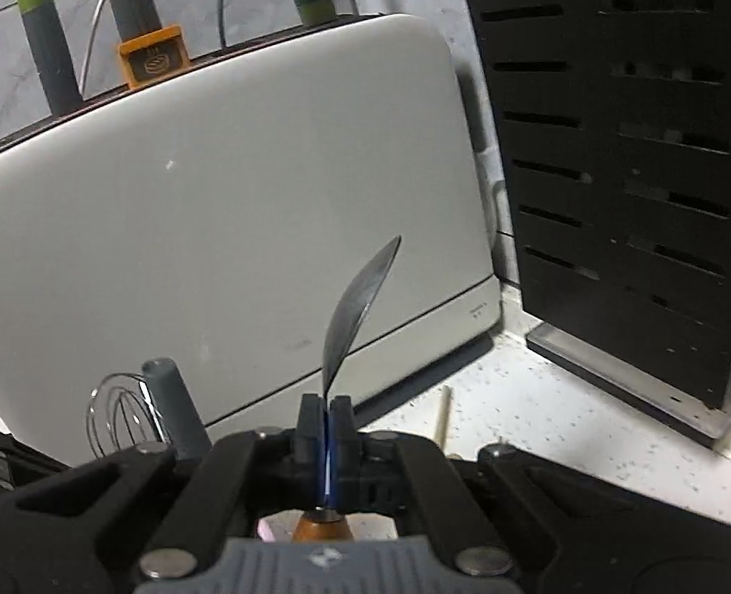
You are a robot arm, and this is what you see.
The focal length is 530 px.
### Which lies at the greater depth: the spot at pixel (643, 50) or the spot at pixel (563, 247)?
the spot at pixel (563, 247)

### need distance the spot at pixel (628, 36) to the spot at pixel (563, 247)
(in mm)
approximately 131 mm

### Which of the two, the spot at pixel (222, 96) or the spot at pixel (215, 432), is further from the camera?
the spot at pixel (215, 432)

